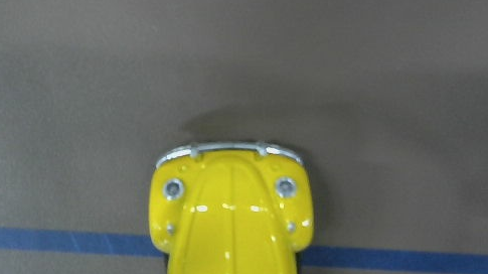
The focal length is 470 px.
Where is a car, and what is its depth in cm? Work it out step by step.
Position in the image: (231, 213)
Edges: (149, 225), (312, 225)
Size in pixels = 312 - 149 = 163 px
Real size ≈ 4.6 cm
Depth = focal length · real size / size in pixels = 470 · 4.6 / 163 = 13.3 cm
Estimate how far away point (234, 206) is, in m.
0.13
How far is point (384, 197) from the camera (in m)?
0.16
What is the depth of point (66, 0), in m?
0.13
